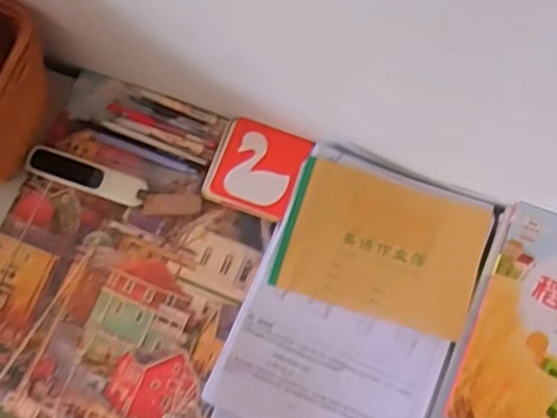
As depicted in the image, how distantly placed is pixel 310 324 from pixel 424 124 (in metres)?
0.424

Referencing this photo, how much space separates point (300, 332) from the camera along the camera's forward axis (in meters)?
0.661

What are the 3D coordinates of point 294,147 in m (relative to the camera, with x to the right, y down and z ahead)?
(0.018, -0.073, 0.737)

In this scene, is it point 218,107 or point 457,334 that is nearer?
point 457,334

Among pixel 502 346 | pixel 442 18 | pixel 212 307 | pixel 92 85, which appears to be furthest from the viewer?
pixel 442 18

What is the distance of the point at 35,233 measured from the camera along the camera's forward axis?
2.517 ft

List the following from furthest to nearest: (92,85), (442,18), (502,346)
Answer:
1. (442,18)
2. (92,85)
3. (502,346)

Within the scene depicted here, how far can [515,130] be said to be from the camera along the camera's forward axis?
91.2cm

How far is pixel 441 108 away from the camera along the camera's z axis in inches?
36.66

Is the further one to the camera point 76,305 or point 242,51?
point 242,51

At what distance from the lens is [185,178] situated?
0.752 meters

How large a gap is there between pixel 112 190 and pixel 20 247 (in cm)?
13.1

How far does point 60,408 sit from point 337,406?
1.012 feet

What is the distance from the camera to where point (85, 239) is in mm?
748

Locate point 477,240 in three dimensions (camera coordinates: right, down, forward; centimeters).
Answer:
(21.3, 3.4, 66.1)

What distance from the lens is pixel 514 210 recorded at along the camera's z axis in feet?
2.159

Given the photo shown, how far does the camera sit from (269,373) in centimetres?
64.8

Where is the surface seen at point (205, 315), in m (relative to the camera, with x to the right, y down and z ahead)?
(-0.083, 0.122, 0.714)

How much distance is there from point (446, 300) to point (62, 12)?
0.540 metres

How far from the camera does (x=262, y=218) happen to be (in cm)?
72.7

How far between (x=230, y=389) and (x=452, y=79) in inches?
22.23

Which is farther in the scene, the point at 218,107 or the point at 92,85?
the point at 218,107

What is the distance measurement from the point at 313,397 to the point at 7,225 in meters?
0.419
